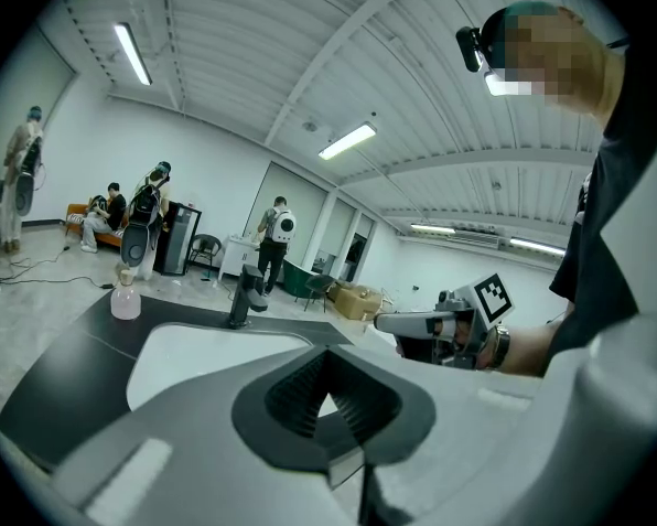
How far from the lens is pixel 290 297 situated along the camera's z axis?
312.6cm

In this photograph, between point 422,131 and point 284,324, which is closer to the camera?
point 284,324

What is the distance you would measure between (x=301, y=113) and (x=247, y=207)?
1977 millimetres

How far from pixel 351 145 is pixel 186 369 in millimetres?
2507

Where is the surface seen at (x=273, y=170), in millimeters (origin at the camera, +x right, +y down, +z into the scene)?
(-1147, -1963, 3151)

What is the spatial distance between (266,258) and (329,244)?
2.066m

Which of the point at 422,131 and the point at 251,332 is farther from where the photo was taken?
the point at 422,131

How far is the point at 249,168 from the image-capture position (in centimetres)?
284.7

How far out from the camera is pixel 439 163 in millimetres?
1815

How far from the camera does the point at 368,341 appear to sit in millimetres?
1367

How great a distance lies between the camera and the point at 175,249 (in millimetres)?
1865

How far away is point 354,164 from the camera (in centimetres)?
291.1

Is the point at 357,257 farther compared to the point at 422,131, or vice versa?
the point at 357,257

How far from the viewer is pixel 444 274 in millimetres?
3968

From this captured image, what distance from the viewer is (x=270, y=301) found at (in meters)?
2.561

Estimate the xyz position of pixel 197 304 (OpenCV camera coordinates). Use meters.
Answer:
(-1.509, 0.487, 1.600)

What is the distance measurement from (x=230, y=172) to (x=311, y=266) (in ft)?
8.742

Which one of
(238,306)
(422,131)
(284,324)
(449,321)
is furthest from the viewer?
(422,131)

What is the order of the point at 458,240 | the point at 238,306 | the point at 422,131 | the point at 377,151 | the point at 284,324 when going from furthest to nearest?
1. the point at 458,240
2. the point at 377,151
3. the point at 422,131
4. the point at 284,324
5. the point at 238,306

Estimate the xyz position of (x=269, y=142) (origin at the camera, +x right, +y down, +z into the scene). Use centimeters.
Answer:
(-109.0, -224.2, 260.0)

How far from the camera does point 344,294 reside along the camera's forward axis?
3463 mm

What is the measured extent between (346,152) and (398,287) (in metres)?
3.997

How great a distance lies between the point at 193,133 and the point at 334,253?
162.50 inches
